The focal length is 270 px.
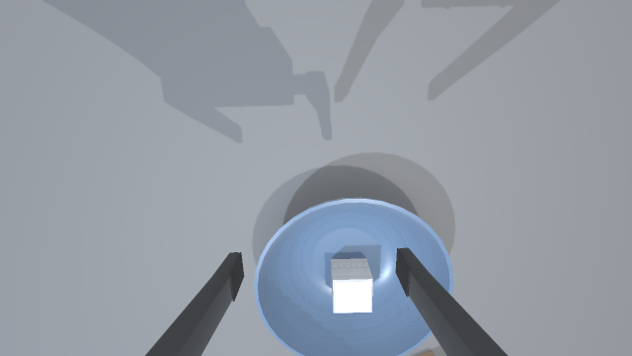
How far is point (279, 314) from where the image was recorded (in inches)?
9.87

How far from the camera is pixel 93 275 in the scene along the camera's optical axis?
0.285m

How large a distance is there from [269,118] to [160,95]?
9.5cm

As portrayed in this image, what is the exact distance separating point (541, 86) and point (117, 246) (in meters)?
0.421

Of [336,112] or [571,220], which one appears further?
[571,220]

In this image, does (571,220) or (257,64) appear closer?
(257,64)

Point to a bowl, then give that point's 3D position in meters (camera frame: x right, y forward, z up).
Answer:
(307, 279), at (-0.009, 0.277, -0.103)

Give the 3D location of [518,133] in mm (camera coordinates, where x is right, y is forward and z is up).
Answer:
(181, 243, 39)

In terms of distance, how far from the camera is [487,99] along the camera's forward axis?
0.772 ft

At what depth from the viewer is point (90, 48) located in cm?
22.5

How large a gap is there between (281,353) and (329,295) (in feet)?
0.326

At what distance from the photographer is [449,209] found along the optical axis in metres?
0.263

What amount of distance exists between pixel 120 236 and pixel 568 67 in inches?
17.11

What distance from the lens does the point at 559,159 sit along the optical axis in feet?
0.818

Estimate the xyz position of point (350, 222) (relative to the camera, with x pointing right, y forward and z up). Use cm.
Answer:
(3.3, 26.2, -4.3)

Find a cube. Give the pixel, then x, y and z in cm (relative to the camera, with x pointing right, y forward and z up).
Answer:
(352, 286), at (3.2, 24.0, -9.5)

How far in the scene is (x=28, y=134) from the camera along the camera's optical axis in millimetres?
245

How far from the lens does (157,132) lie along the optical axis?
9.60 inches

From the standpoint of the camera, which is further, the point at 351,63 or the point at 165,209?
the point at 165,209
